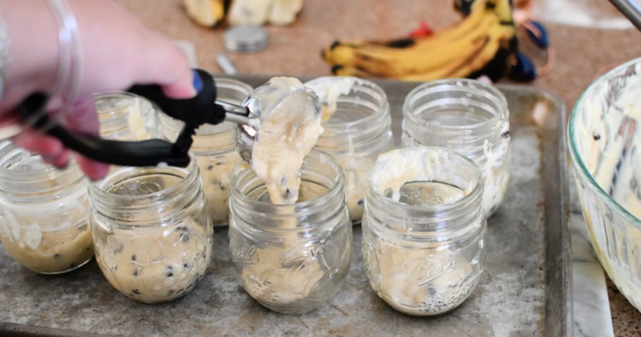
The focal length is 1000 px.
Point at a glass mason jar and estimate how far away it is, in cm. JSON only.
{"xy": [424, 230], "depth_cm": 58.5}
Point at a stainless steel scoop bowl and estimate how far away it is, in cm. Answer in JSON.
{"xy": [263, 112], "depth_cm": 57.5}
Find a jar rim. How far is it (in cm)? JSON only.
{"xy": [424, 207], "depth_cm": 57.7}
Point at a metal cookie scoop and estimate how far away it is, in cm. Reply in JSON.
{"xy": [175, 110], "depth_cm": 53.2}
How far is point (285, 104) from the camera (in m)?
0.591
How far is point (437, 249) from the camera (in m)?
0.589
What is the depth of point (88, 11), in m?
0.497
